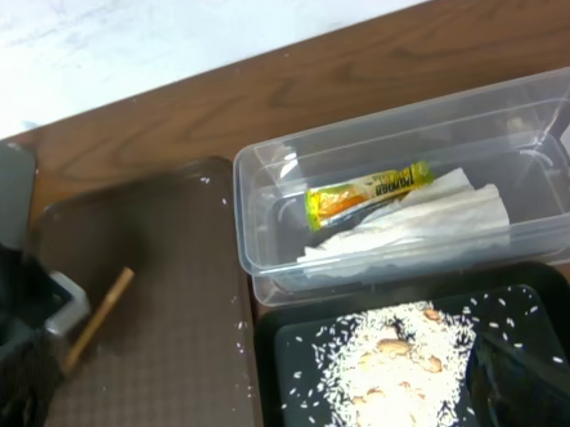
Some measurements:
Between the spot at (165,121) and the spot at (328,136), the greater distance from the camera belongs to the spot at (165,121).
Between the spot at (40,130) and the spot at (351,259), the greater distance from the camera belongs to the spot at (40,130).
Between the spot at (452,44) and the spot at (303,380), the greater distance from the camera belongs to the spot at (452,44).
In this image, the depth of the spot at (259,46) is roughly 22.8 in.
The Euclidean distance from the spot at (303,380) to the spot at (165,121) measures 15.2 in.
